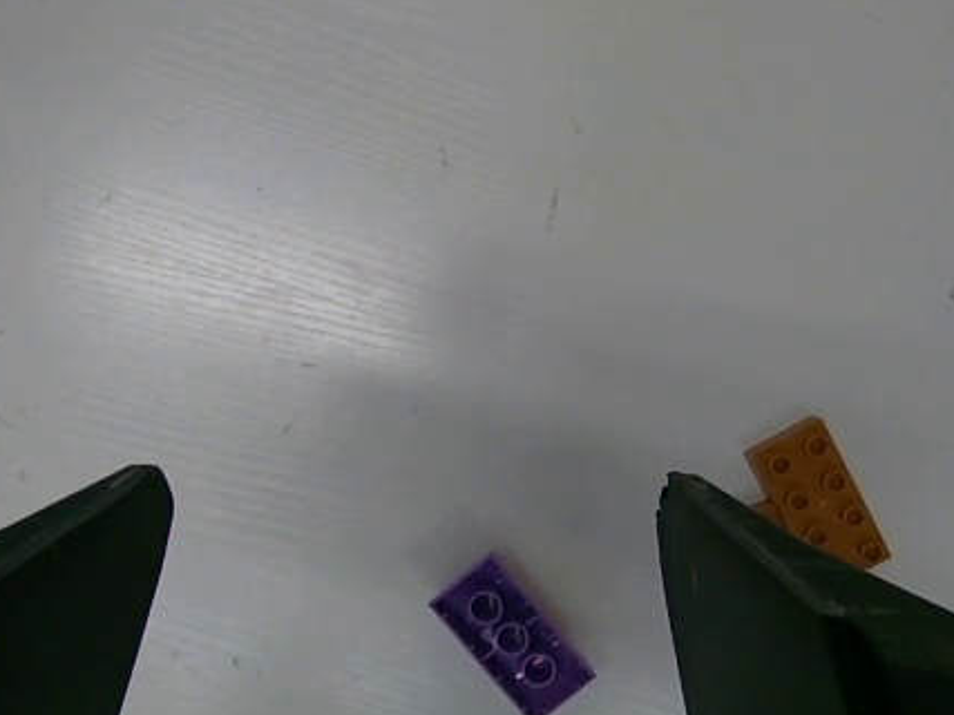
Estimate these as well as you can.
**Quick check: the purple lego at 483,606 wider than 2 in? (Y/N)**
N

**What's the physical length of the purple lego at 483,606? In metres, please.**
I make the purple lego at 483,606 about 0.063 m.

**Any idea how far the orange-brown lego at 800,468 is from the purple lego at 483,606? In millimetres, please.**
Roughly 134 mm.

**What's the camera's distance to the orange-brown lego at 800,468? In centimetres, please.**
Approximately 34.0 cm.

